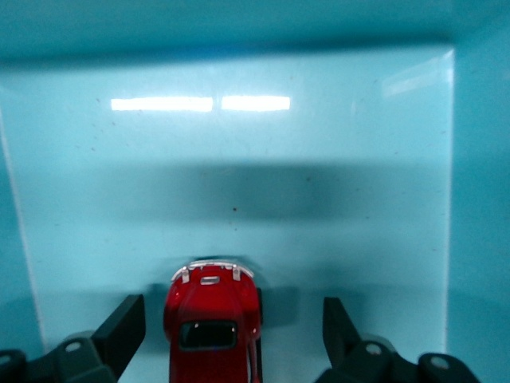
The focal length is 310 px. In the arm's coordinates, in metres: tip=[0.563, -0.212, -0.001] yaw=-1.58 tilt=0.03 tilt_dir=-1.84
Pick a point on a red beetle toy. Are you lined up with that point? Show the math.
Red beetle toy: pixel (213, 323)
Going straight down, the gripper lands at: (236, 305)
Gap right in the image ≈ -0.008 m
Gap up in the image ≈ 0.008 m (measured parallel to the ground, though from here the point appears below the landing spot)
Image right, in the arm's axes = (cos(yaw), sin(yaw)) = (cos(-1.58), sin(-1.58)) = (-0.009, -1.000)
Image up, in the arm's axes = (-sin(yaw), cos(yaw)) = (1.000, -0.009)
Move = gap right × image right + gap up × image up = -0.008 × (-0.009, -1.000) + 0.008 × (1.000, -0.009) = (0.008, 0.008) m
Goal = tip + move = (0.563, -0.212) + (0.008, 0.008) = (0.571, -0.204) m
Length of the move = √(0.008² + 0.008²) = 0.011 m
Lined up (within 0.02 m)? 0.011 < 0.02, so yes
